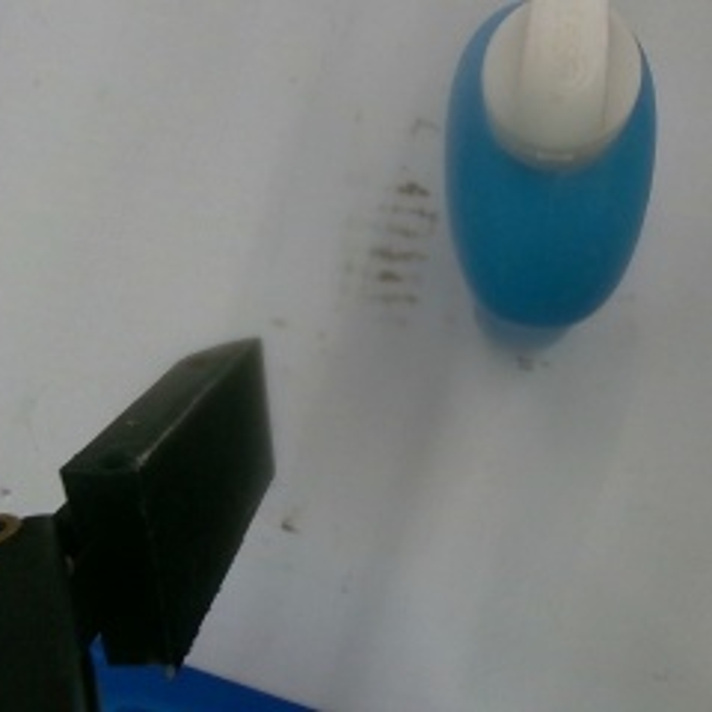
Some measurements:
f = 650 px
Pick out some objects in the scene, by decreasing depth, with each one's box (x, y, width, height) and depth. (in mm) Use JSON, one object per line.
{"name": "blue plastic object", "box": [445, 3, 211, 326], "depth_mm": 154}
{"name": "blue bottle", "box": [445, 0, 211, 329], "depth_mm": 133}

